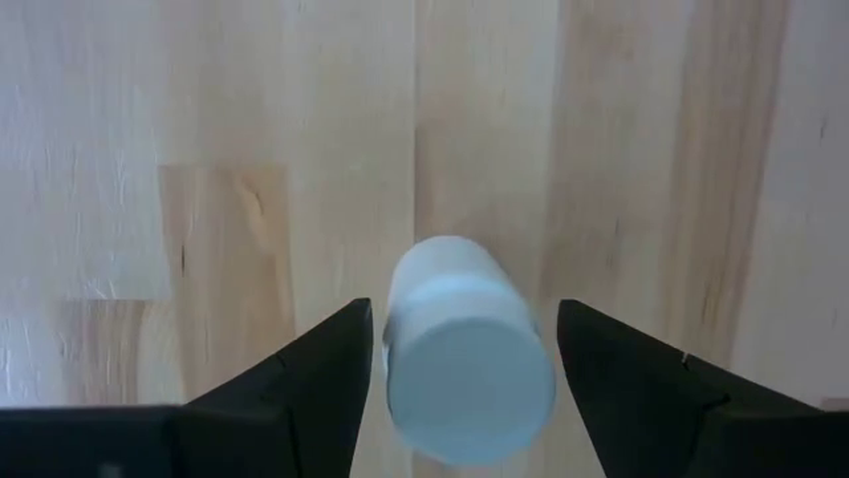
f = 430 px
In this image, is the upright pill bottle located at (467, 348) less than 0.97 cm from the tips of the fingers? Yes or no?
No.
